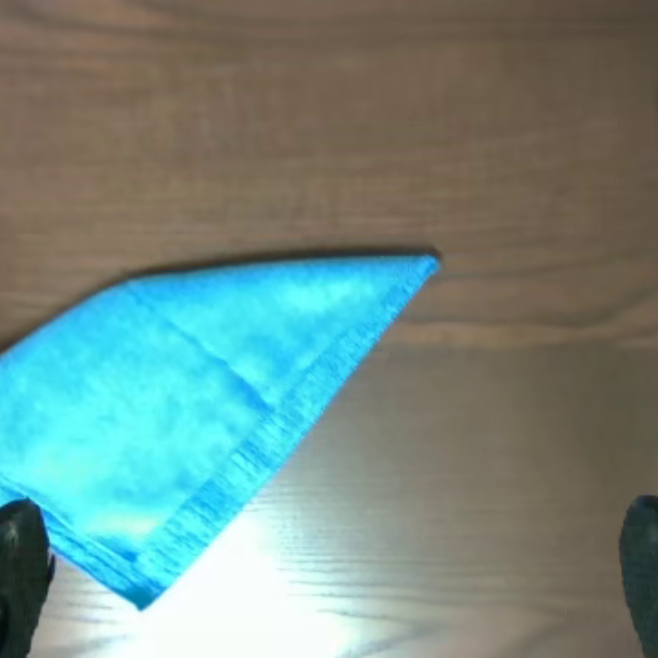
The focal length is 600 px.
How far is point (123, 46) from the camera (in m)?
0.372
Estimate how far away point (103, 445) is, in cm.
38.1
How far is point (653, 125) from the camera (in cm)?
35.7
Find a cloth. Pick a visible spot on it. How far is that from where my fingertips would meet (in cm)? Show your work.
Where the fingertips would meet: pixel (324, 544), depth: about 9.5 cm
Cloth: pixel (134, 419), depth: about 37.9 cm
Ahead = object depth - fingertip depth = 37.9 - 9.5 = 28.4 cm
Right of the fingertips: about -12.2 cm
Down from the fingertips: about 2.5 cm
Straight-line distance = sqrt(ahead^2 + right^2 + down^2) = sqrt(28.4^2 + (-12.2)^2 + 2.5^2) = 31.0 cm
